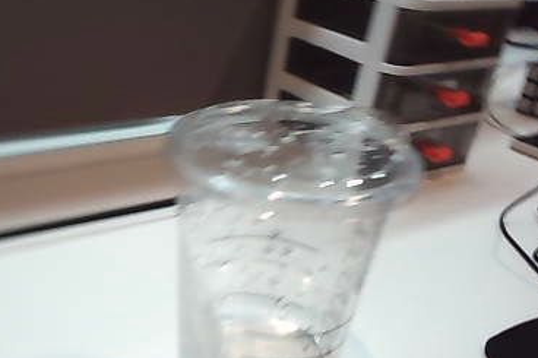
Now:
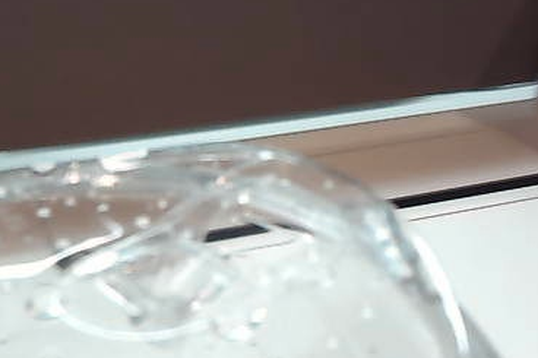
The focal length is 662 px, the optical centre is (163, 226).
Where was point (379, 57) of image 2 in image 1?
[118, 80]
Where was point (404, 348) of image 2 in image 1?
[86, 337]
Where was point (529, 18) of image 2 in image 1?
[249, 48]
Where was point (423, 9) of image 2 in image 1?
[152, 38]
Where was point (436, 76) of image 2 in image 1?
[173, 98]
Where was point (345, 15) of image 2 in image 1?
[80, 40]
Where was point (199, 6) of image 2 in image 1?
out of view
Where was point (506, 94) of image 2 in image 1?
hidden
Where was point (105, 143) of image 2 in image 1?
out of view
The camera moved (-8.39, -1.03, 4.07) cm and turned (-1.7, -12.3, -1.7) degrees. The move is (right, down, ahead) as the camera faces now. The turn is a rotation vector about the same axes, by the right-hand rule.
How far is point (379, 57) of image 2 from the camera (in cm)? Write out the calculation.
In image 1: (118, 80)
Lens distortion: small
Without the rotation = (118, 80) rotated by (1.7, 12.3, 1.7) degrees = (266, 59)
Shift in x = 266 − 379 = -113 px
Pixels from centre = 266 − 163 = 103 px
Depth = (focal length × move right − pixels from centre × move ahead) / shift = (662 × (-8.39) − 103 × 4.07) / (-113) = (-5554.18 − 419.21) / (-113) = -5973.39 / (-113) = 52.9 cm
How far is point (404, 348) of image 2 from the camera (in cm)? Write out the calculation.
In image 1: (86, 337)
Lens distortion: small
Without the rotation = (86, 337) rotated by (1.7, 12.3, 1.7) degrees = (226, 316)
Shift in x = 226 − 404 = -178 px
Pixels from centre = 226 − 163 = 63 px
Depth = (focal length × move right − pixels from centre × move ahead) / shift = (662 × (-8.39) − 63 × 4.07) / (-178) = (-5554.18 − 256.41) / (-178) = -5810.59 / (-178) = 32.6 cm
